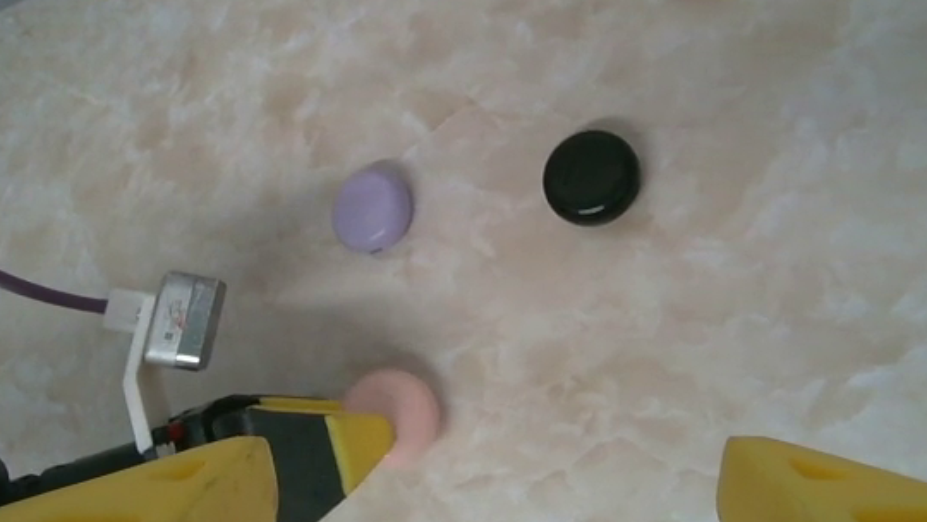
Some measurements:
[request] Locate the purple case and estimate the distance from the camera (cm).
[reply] column 375, row 210, 38.2 cm
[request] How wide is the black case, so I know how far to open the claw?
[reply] 4.9 cm
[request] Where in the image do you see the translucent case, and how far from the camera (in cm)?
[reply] Translucent case not visible
